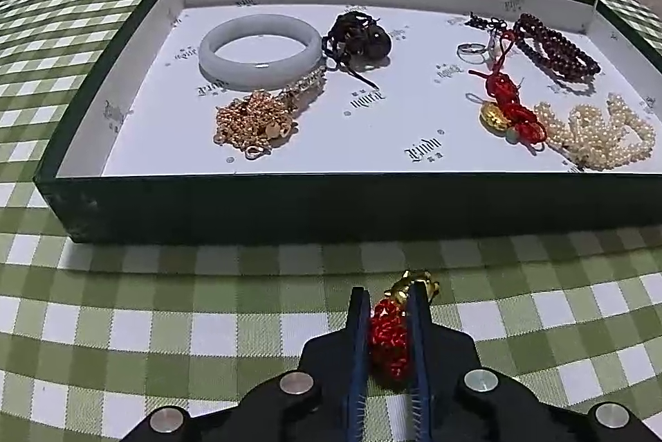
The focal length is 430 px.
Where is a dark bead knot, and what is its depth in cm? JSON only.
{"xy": [357, 43], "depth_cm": 21.6}
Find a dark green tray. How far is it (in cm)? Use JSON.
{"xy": [384, 209], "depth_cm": 13.5}
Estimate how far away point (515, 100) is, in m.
0.21
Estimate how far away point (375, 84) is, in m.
0.21
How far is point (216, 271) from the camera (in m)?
0.13
